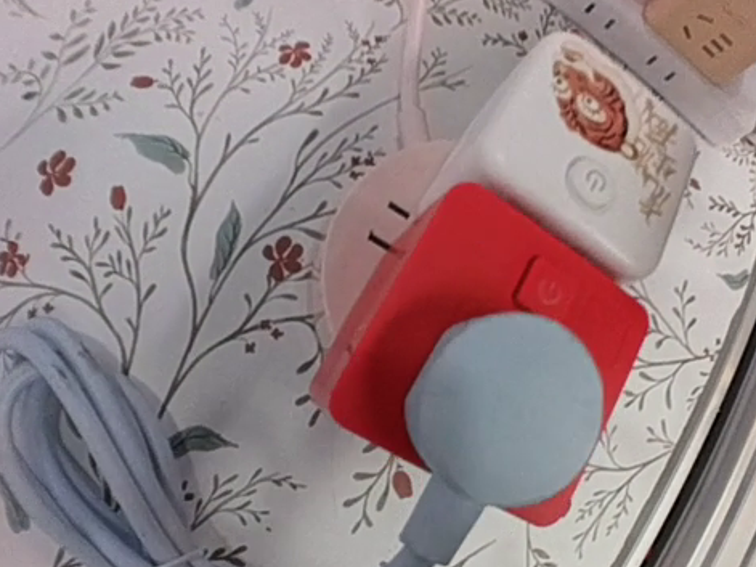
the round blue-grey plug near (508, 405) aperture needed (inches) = 1.4
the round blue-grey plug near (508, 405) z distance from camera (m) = 0.096
